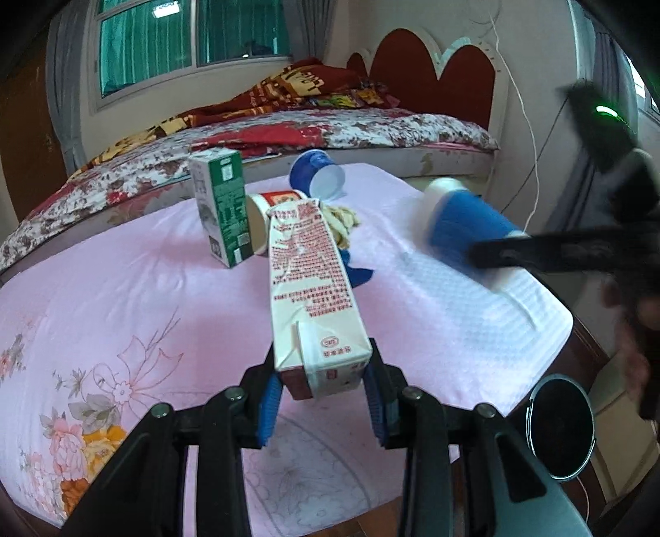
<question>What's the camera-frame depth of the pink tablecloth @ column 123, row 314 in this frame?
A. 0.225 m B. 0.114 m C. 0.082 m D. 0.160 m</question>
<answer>A. 0.225 m</answer>
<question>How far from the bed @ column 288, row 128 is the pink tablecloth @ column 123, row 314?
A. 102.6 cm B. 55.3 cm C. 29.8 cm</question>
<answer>B. 55.3 cm</answer>
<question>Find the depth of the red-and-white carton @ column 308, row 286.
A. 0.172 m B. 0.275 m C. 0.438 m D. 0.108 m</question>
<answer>D. 0.108 m</answer>
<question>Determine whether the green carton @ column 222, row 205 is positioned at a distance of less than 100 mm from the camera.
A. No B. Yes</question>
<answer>A. No</answer>
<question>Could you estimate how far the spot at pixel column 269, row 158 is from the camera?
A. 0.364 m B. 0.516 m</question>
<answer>B. 0.516 m</answer>
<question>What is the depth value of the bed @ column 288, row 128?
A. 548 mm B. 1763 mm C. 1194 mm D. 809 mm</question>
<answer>A. 548 mm</answer>
